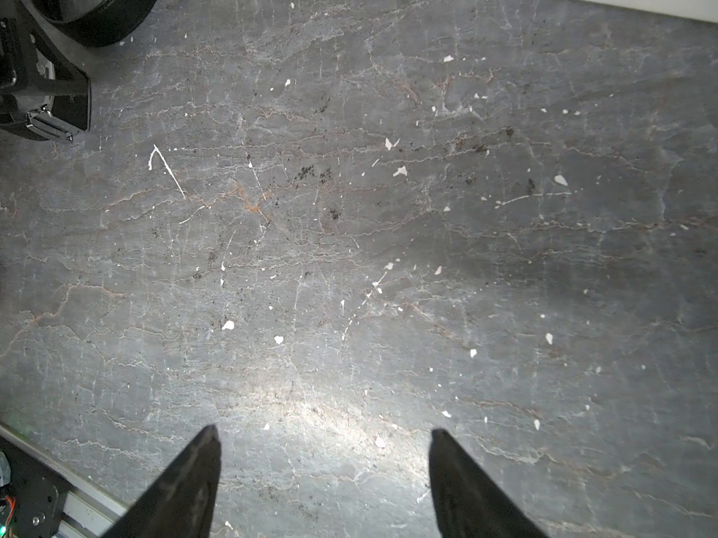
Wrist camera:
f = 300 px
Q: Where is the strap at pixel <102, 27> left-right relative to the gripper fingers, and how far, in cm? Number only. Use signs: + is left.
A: 24.5
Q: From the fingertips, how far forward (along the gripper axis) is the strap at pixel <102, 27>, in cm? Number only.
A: 32.9
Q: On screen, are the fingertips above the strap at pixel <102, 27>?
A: no
